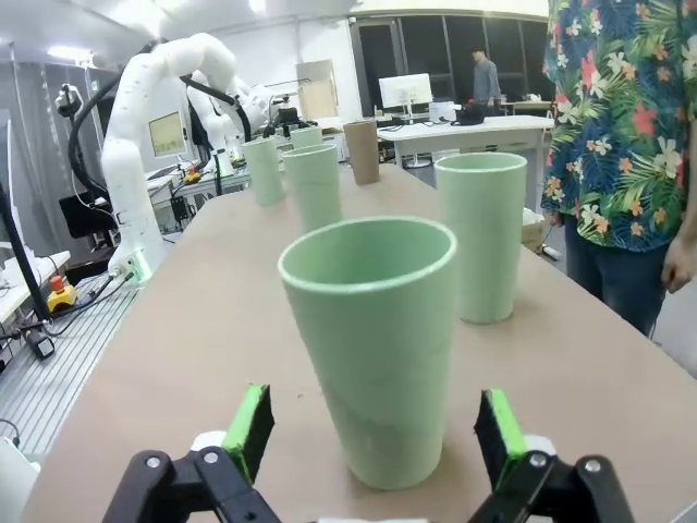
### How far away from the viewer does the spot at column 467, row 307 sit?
Approximately 40 centimeters.

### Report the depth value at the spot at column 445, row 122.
Roughly 223 centimeters.

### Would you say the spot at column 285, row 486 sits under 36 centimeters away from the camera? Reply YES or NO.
YES

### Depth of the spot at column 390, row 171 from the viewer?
The depth is 111 centimeters.

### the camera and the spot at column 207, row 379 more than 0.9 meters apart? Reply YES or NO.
NO

